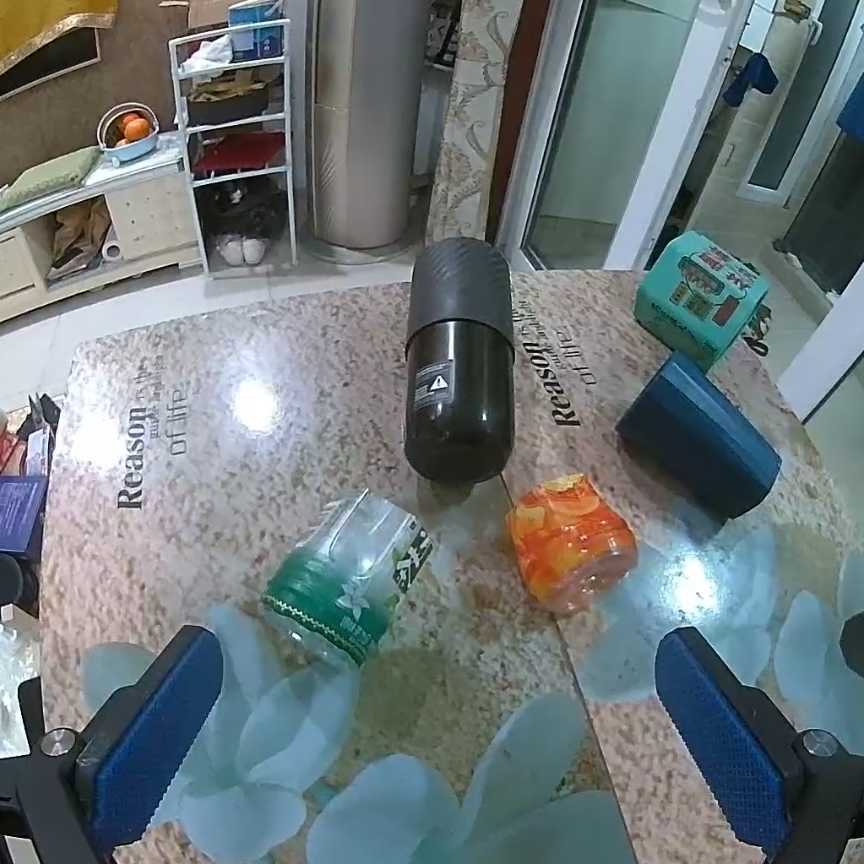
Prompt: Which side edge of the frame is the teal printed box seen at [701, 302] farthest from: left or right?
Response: left

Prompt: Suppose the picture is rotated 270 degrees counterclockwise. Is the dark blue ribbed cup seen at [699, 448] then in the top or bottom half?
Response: bottom

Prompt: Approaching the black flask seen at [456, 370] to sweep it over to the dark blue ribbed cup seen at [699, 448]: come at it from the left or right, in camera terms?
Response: left

